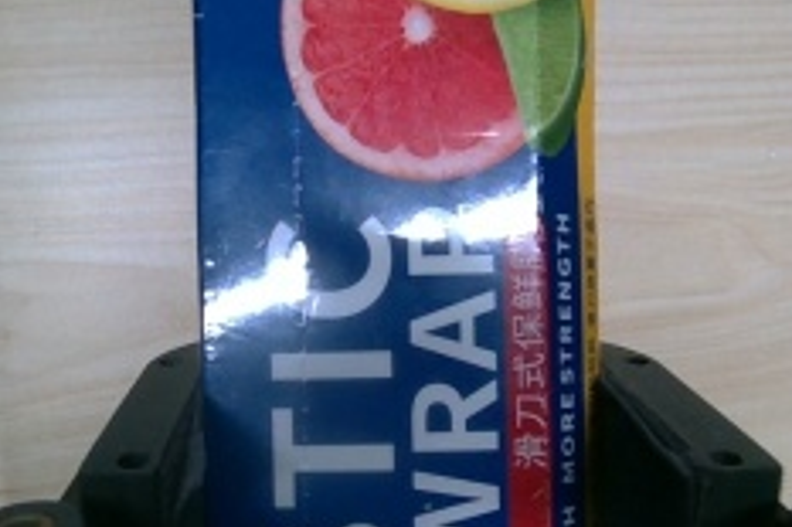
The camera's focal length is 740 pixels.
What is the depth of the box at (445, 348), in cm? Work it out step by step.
Real size ≈ 4.6 cm
Edges: (202, 353), (599, 346)
Size in pixels = √((599 − 202)² + (353 − 346)²) = 397 px
Depth = focal length × real size ÷ size in pixels = 740 × 4.6 ÷ 397 = 8.6 cm
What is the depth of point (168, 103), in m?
0.238
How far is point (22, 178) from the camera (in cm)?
23.3
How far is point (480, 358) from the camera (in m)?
0.084
